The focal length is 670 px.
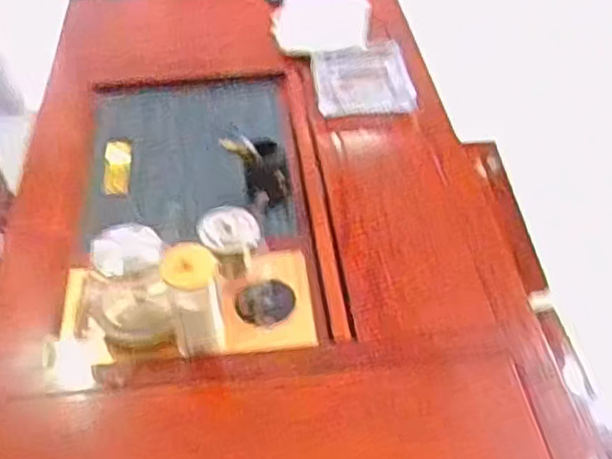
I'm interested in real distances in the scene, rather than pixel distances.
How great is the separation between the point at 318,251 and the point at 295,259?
0.129ft

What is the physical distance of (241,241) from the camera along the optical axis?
983mm

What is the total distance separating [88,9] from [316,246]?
1134 millimetres

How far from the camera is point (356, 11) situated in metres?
1.55

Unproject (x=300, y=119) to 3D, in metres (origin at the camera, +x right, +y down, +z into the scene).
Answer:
(-0.011, -0.217, 1.338)

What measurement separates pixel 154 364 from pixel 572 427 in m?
0.55

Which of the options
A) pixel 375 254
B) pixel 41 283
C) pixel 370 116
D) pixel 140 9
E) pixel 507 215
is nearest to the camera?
pixel 375 254

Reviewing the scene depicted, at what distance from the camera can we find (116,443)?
0.85 metres

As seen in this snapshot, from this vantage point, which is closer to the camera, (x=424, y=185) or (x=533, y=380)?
(x=533, y=380)

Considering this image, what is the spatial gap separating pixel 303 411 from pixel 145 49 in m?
1.30

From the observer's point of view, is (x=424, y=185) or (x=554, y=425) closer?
(x=554, y=425)

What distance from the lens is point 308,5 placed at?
155.9 cm

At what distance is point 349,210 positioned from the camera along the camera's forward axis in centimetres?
113.3

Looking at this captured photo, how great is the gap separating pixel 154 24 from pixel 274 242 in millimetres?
990

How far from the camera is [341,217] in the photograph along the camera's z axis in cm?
112.3

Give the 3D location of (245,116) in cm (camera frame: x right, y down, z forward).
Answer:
(-12.4, -23.0, 137.9)

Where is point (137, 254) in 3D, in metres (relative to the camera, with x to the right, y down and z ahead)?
(-0.224, 0.033, 0.885)

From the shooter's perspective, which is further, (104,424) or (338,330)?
(338,330)

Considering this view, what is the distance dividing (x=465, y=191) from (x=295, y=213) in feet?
0.95

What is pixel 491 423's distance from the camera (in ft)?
2.82

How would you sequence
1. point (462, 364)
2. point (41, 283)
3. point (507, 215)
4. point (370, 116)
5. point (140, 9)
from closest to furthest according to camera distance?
point (462, 364) → point (41, 283) → point (370, 116) → point (507, 215) → point (140, 9)

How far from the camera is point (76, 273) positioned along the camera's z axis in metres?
1.00

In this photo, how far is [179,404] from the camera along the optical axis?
0.89 m
